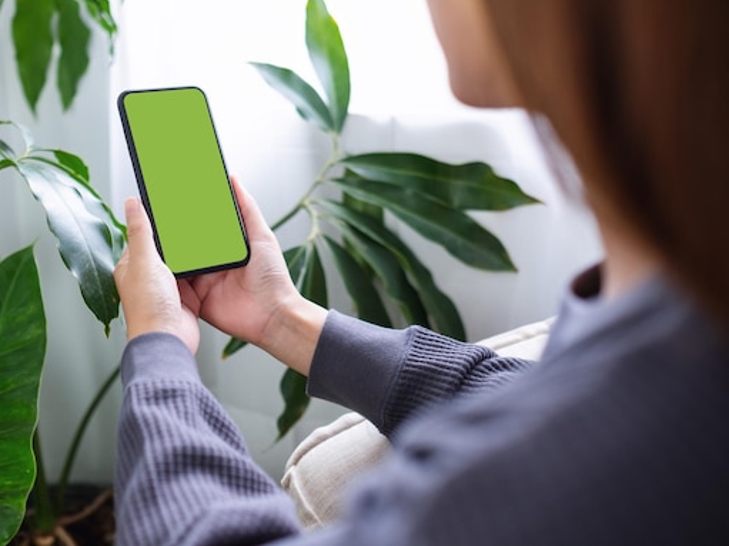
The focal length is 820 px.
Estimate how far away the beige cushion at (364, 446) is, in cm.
72.9
